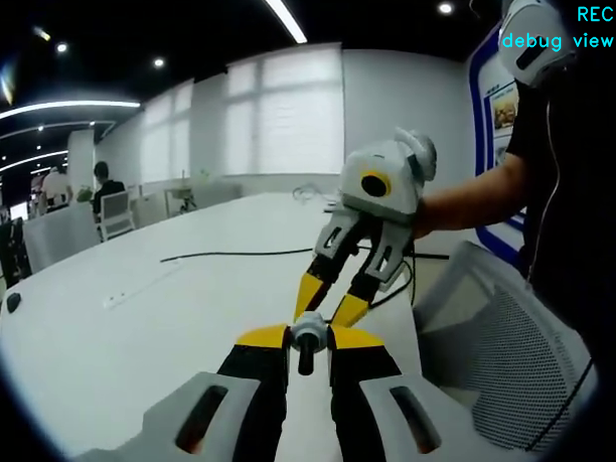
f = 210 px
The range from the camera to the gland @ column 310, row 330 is 0.11 m.
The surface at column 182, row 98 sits 2.77 m from the camera.
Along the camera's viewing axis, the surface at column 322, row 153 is 2.48 m out.
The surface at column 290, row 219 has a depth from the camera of 1.04 m.
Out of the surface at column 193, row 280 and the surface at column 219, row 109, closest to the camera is the surface at column 193, row 280.
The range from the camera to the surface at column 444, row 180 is 2.13 m.
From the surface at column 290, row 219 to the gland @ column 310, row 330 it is 0.94 m.
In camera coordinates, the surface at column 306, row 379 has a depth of 0.22 m.
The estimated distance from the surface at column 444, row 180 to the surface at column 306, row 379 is 2.64 m.
